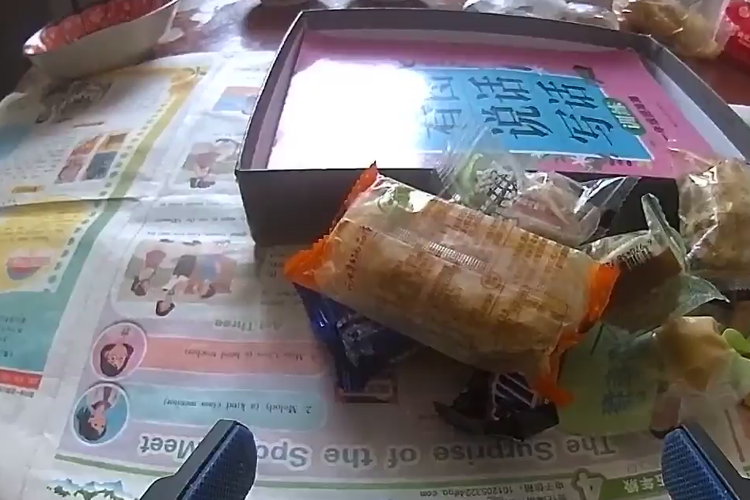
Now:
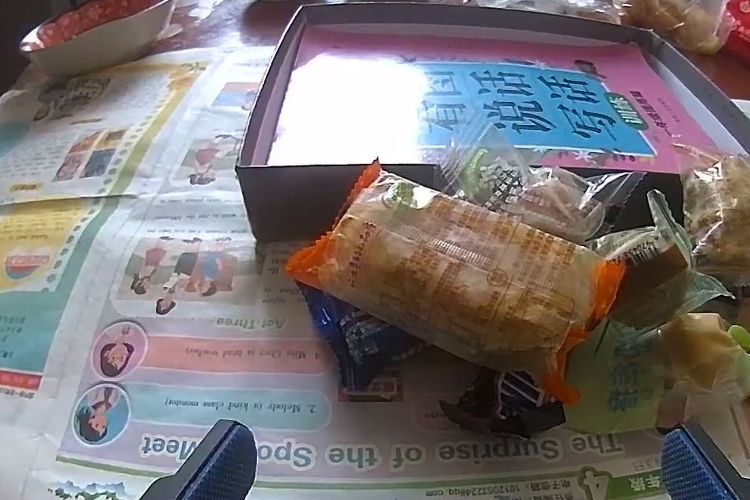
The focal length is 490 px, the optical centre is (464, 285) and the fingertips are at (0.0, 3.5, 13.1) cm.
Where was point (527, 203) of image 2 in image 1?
[522, 207]
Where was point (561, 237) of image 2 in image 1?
[555, 241]
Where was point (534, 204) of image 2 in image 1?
[529, 208]
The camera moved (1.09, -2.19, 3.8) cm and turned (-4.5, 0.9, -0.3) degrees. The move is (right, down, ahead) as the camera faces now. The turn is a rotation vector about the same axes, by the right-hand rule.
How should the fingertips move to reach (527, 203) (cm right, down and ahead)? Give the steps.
Same point in image 1: (522, 207)
Lens distortion: small
Without the rotation = (522, 207) rotated by (4.5, -0.9, 0.3) degrees = (516, 167)
Disparity in y = 167 - 203 = -36 px
Pixels from centre = 167 - 285 = -118 px
Depth = (focal length * move down - pixels from centre * move ahead) / disparity = (490 * (-2.19) - (-118) * 3.8) / (-36) = (-1073.1 - (-448.4)) / (-36) = -624.7 / (-36) = 17.4 cm
Right of the camera = (x - centre x) * depth / focal length = (527 - 464) * 17.4 / 490 = 2.2 cm
Down from the camera = (y - centre y) * depth / focal length = (203 - 285) * 17.4 / 490 = -2.9 cm
From the fingertips = (right, down, depth) - fingertips = (2.2, -2.9, 17.4) - (0.0, 3.5, 13.1) = (2.2, -6.4, 4.3) cm
Between the fingers? no
